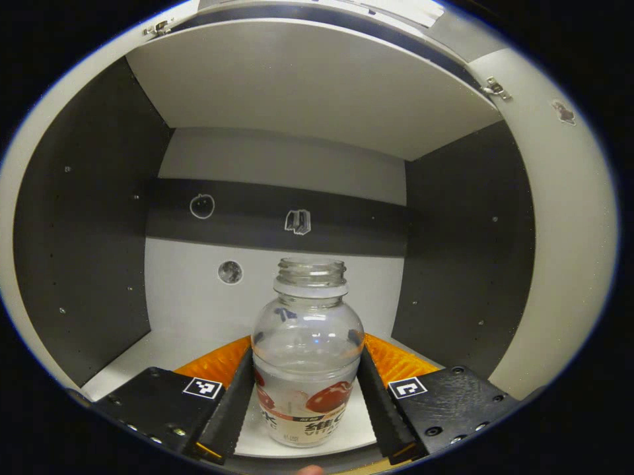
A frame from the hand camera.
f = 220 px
Comparing how far the bottle seen at (308,350) and the cabinet seen at (282,86) are from the camera, the farther is the cabinet.
distance from the bottle seen at (308,350) to the cabinet seen at (282,86) is roughly 12.3 inches
A straight line from the surface at (164,222) to the surface at (284,342) would be 12.5 inches long.
For the surface at (164,222) versus the surface at (284,342), the deeper object is the surface at (164,222).
The surface at (387,330) appears at a camera distance of 15.3 inches.
